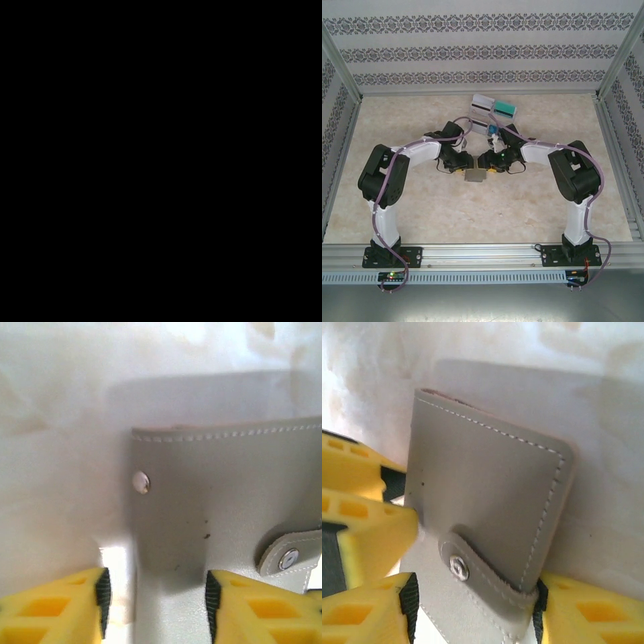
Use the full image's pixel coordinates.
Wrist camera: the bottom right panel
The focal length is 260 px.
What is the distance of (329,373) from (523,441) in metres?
0.203

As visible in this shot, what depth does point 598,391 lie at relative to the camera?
7.6cm

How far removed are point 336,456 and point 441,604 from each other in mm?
86

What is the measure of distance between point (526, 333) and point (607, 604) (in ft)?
0.278

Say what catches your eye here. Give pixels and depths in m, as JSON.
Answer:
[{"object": "card holder", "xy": [486, 483], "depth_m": 0.088}]

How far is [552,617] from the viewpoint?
0.236 ft

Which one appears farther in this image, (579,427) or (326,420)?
(326,420)

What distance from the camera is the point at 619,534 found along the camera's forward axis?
7.9 centimetres

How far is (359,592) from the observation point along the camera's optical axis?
0.072m

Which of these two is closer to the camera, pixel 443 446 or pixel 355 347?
pixel 443 446

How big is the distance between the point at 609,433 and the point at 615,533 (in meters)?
0.029

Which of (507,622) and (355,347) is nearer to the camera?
(507,622)

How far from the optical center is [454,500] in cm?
10.0

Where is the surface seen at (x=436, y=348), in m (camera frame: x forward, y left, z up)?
(0.117, 0.021, 0.060)

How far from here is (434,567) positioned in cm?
11.7

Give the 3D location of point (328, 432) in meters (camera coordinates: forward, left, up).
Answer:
(0.138, 0.083, 0.027)

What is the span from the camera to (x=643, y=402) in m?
0.069

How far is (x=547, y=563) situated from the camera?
98 mm
